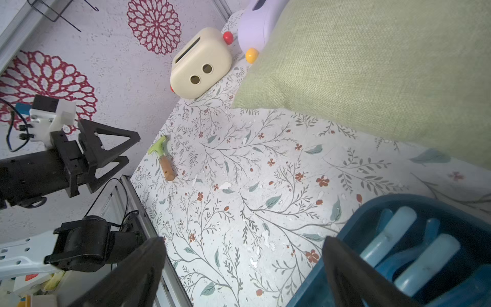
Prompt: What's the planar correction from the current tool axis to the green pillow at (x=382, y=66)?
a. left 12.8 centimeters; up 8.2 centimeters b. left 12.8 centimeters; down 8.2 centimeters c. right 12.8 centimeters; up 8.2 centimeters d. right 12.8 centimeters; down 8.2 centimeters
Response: c

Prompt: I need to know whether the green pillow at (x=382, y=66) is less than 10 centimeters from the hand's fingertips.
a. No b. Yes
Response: a

